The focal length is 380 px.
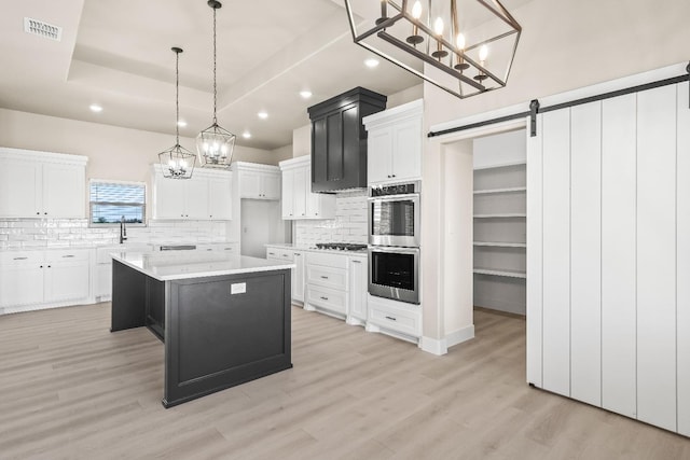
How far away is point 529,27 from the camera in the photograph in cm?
299

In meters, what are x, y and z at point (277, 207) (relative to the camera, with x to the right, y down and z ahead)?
(-1.48, -0.50, 8.29)

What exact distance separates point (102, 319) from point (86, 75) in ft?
10.3

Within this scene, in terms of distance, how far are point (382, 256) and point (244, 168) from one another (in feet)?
13.8

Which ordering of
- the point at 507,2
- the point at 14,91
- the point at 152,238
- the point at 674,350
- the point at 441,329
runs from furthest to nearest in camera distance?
the point at 152,238, the point at 14,91, the point at 441,329, the point at 507,2, the point at 674,350

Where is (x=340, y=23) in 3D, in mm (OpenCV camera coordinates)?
(-46, -1969, 3588)

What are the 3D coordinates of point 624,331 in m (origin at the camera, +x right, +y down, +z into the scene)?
(1.84, 0.67, 2.48)

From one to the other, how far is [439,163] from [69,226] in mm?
5974

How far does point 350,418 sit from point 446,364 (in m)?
1.30

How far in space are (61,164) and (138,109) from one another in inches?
58.6

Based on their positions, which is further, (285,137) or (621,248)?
(285,137)

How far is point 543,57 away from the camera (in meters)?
2.90

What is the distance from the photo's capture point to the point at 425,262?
383 cm

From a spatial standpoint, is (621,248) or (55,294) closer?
(621,248)

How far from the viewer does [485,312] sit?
549 centimetres

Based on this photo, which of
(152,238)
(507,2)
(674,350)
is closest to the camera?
(674,350)

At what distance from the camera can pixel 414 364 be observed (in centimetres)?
342

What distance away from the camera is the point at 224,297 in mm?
2947

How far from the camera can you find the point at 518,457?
6.75ft

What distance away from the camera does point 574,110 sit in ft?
8.82

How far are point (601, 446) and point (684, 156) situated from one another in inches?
69.5

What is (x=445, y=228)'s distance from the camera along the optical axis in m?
3.81

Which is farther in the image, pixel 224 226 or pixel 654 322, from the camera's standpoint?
pixel 224 226
